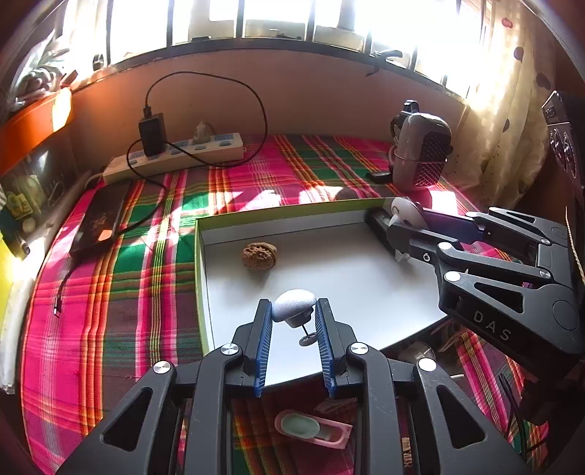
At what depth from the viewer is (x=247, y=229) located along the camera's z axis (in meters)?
0.211

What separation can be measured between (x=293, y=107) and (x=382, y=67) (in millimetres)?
237

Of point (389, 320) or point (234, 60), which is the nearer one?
point (389, 320)

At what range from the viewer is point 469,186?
1.815 ft

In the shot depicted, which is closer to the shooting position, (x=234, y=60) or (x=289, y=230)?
(x=289, y=230)

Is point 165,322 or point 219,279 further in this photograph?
point 219,279

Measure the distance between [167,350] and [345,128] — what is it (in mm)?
537

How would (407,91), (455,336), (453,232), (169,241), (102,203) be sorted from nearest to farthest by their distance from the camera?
(453,232), (455,336), (169,241), (102,203), (407,91)

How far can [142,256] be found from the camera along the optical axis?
194 mm

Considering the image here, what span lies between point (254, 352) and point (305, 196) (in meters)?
0.236

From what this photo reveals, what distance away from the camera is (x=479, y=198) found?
1.892 ft

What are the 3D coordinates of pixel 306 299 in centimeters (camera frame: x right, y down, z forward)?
(0.8, 2.6, 11.5)

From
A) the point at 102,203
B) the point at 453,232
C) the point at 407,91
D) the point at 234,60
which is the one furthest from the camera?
the point at 407,91

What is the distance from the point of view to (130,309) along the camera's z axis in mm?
155

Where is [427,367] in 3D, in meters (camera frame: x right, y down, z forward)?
(0.048, 0.042, 0.061)

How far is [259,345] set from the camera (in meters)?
0.080

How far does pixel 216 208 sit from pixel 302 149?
23.0cm

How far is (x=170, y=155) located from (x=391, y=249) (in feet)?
1.131

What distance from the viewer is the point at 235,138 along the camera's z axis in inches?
13.79

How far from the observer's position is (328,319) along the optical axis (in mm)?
97

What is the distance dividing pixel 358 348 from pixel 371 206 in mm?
195

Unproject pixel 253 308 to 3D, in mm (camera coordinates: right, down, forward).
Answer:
(-31, 48, 172)

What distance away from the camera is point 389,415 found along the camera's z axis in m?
0.045
